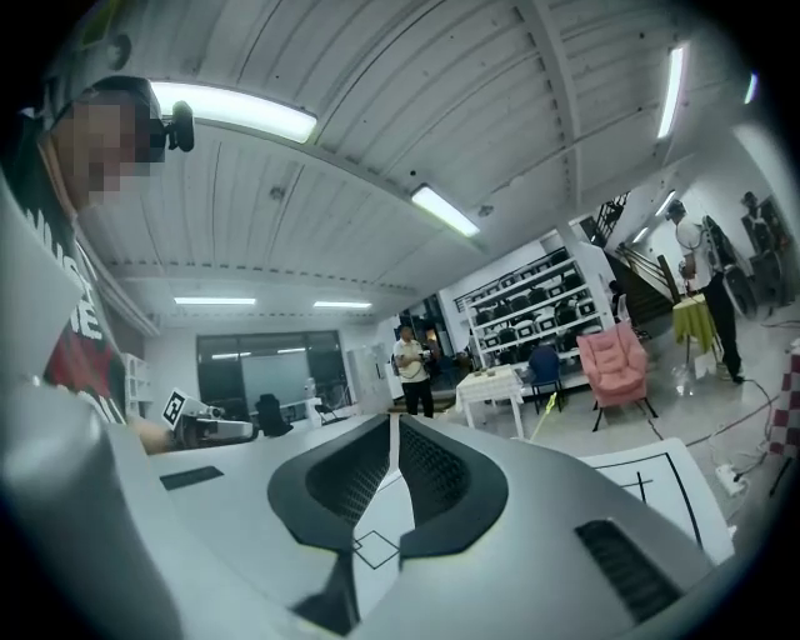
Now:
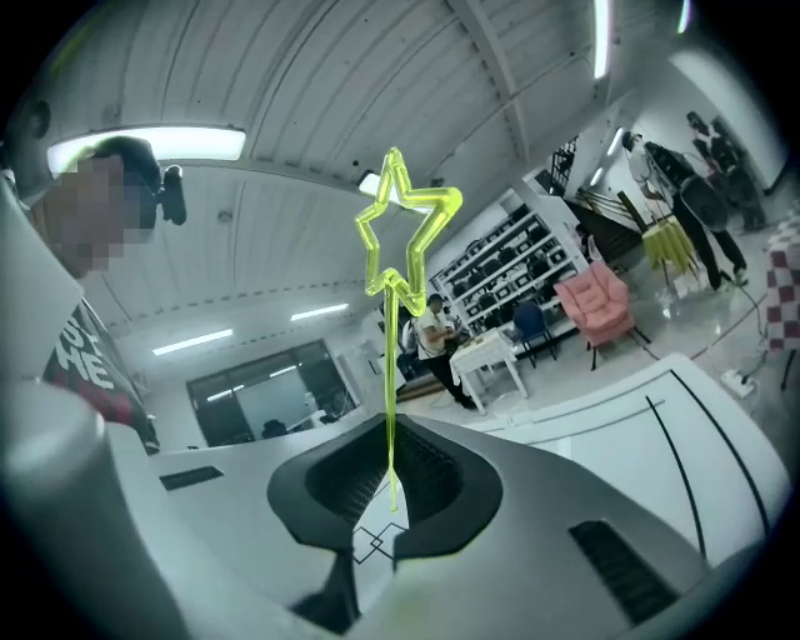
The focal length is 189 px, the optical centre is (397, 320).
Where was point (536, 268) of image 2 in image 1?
[564, 315]
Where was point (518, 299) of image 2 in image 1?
[538, 341]
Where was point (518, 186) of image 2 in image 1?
[562, 228]
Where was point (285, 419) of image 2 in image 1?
[281, 396]
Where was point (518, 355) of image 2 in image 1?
[525, 397]
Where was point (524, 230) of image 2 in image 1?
[559, 274]
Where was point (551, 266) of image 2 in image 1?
[579, 317]
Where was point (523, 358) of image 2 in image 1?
[529, 401]
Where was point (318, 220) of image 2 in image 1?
[364, 219]
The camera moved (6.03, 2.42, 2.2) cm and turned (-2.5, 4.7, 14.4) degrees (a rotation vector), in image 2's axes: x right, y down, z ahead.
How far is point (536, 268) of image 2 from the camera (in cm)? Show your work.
Same point in image 1: (564, 315)
Lens distortion: too large to triangulate
Depth by eye ≈ 237.8 cm
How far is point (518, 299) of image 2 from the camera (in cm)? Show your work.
Same point in image 1: (538, 341)
Lens distortion: too large to triangulate
Depth by eye ≈ 275.4 cm
